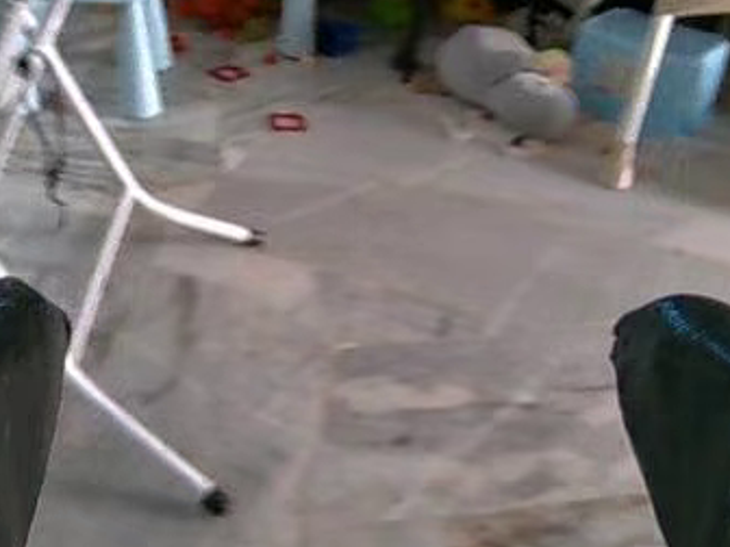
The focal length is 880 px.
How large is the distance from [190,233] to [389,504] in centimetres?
65.3

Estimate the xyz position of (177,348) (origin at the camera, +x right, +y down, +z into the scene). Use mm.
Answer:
(-276, 111, 1273)

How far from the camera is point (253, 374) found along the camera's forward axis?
4.097 feet

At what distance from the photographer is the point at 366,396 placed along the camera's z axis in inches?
48.77

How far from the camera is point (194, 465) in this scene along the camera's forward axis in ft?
3.596

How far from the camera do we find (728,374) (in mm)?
83

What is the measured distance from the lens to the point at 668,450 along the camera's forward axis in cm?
9.3

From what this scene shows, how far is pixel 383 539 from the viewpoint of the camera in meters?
1.041

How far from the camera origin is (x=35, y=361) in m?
0.087

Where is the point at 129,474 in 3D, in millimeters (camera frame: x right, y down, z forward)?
(-294, 252, 1072)

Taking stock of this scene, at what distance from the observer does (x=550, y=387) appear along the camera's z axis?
129.8 cm

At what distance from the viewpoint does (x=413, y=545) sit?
1.041 meters

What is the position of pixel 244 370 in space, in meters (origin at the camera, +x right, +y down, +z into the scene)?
(-0.173, 0.140, 1.251)
